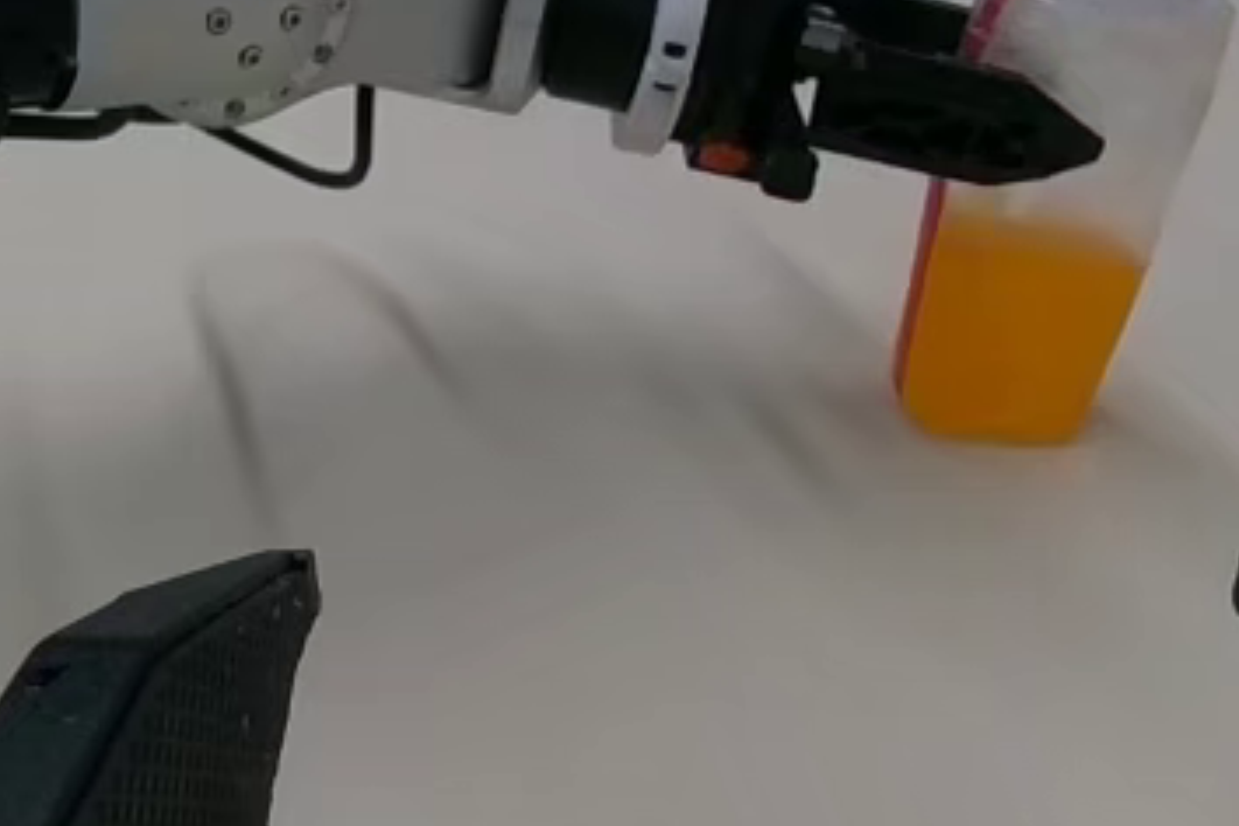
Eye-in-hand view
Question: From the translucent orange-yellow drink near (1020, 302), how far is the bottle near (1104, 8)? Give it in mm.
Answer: about 80 millimeters

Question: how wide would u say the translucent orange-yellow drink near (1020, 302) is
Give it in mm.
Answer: about 61 millimeters

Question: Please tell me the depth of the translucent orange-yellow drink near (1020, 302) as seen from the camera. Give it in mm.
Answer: about 373 millimeters

